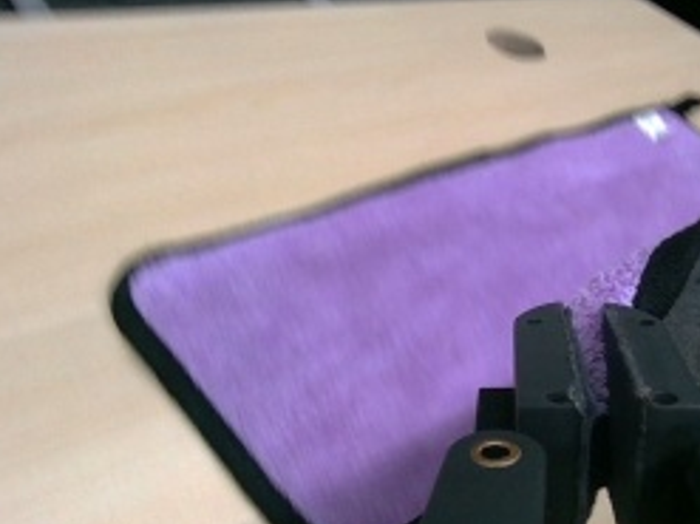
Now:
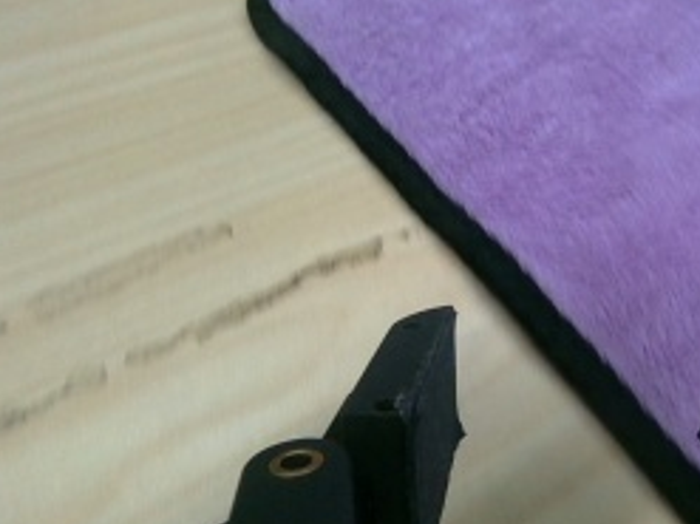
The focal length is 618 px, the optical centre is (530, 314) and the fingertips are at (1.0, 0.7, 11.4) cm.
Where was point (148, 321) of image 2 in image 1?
out of view
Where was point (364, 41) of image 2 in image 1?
[214, 338]
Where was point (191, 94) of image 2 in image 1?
[52, 395]
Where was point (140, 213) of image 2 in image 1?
out of view
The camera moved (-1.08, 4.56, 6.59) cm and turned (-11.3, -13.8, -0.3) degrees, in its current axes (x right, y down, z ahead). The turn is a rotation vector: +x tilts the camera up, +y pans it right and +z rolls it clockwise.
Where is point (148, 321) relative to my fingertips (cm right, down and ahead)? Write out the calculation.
Match in image 1: out of view, so can't triangulate
Depth by eye ≈ 13.9 cm
Right of the camera = (x - centre x) · depth / focal length = (148 - 530) · 13.9 / 618 = -8.6 cm
Down from the camera = (y - centre y) · depth / focal length = (321 - 314) · 13.9 / 618 = 0.2 cm
From the fingertips = (right, down, depth) - fingertips = (-8.6, 0.2, 13.9) - (1.0, 0.7, 11.4) = (-9.6, -0.5, 2.5) cm
Between the fingers? no
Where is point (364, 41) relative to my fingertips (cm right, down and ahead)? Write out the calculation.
Match in image 1: (214, 338)
Lens distortion: small
Corrected for the turn = (214, 338) rotated by (11.3, 13.8, 0.3) degrees = (382, 217)
Disparity in y = 217 - 41 = 176 px
Pixels from centre = 217 - 314 = -97 px
Depth = (focal length · move down - pixels from centre · move ahead) / disparity = (618 · 4.56 - (-97) · 6.59) / 176 = (2818.08 - (-639.23)) / 176 = 3457.31 / 176 = 19.6 cm
Right of the camera = (x - centre x) · depth / focal length = (364 - 530) · 19.6 / 618 = -5.3 cm
Down from the camera = (y - centre y) · depth / focal length = (41 - 314) · 19.6 / 618 = -8.7 cm
From the fingertips = (right, down, depth) - fingertips = (-5.3, -8.7, 19.6) - (1.0, 0.7, 11.4) = (-6.3, -9.4, 8.2) cm
Between the fingers? no
